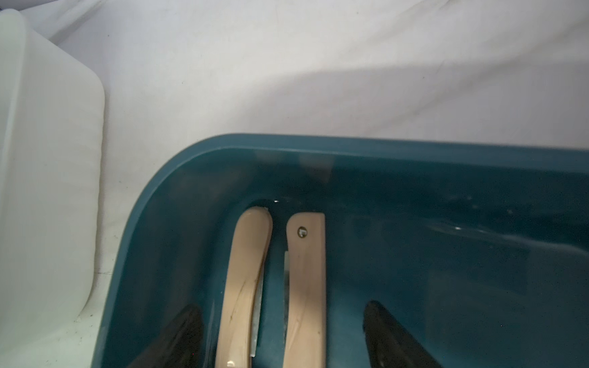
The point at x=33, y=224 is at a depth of 13.5 cm.
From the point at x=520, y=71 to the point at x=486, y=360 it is 13.0 cm.
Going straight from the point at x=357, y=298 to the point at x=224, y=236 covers 8.5 cm.
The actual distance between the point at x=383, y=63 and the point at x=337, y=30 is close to 3.9 cm.
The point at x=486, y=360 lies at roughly 10.6 cm from the camera.
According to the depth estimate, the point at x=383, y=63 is 14.3 cm from the camera.
